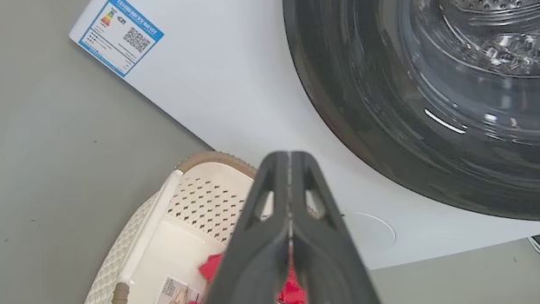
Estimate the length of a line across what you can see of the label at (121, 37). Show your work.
True size ≈ 6.8 cm
Edges: (96, 16), (142, 56)
Size in the image = sqrt((142 - 96)^2 + (56 - 16)^2) = 61 px
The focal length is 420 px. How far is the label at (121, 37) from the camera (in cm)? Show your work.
Depth = focal length * true size / size in the image = 420 * 6.8 / 61 = 46.8 cm
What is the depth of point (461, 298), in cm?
90.8
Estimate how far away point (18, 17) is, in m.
0.511
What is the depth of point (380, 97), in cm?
43.4
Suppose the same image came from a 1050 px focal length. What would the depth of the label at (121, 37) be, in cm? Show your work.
Depth = focal length * true size / size in the image = 1050 * 6.8 / 61 = 117.0 cm
